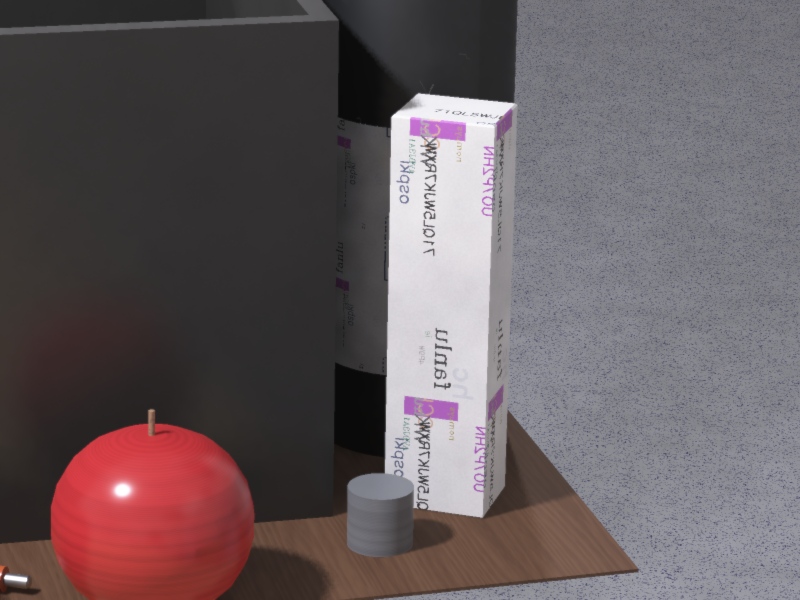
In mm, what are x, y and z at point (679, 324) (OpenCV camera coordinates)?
(371, 33, 3961)

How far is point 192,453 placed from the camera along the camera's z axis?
45.88 inches

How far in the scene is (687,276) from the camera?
414.3 centimetres

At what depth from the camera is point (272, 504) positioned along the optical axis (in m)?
1.28

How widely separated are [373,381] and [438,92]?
0.14m

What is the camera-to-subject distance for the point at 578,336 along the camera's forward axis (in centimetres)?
391.1

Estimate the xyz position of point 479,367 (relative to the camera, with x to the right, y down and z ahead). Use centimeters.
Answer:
(3.4, 2.9, 126.2)

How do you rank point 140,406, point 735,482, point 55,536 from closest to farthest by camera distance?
point 55,536
point 140,406
point 735,482

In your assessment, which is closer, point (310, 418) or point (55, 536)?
point (55, 536)

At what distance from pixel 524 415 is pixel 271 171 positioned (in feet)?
8.01

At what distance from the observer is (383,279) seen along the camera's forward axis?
131.9 centimetres

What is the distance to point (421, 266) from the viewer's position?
1255 mm

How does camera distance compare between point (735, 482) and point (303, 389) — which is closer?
point (303, 389)

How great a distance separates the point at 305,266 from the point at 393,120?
7.1 centimetres

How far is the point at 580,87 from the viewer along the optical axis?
5038 mm

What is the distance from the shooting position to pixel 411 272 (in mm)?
1257

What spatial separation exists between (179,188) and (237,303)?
57mm
